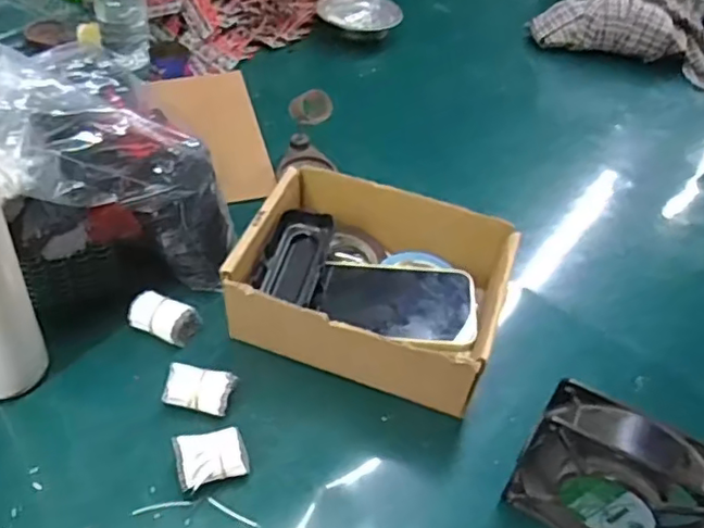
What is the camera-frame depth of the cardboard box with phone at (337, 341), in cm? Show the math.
Edge pixels: (237, 243), (497, 330)
True size across the line of sight ~ 24.5 cm
Size in pixels = sqrt((497 - 237)**2 + (330 - 243)**2) = 274 px
Focal length ~ 660 px
Depth = focal length * true size / size in pixels = 660 * 24.5 / 274 = 59.0 cm
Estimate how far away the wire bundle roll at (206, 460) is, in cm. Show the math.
Edge pixels: (175, 465), (247, 453)
True size across the line of sight ~ 5.4 cm
Size in pixels = sqrt((247 - 175)**2 + (465 - 453)**2) = 73 px
Depth = focal length * true size / size in pixels = 660 * 5.4 / 73 = 48.8 cm
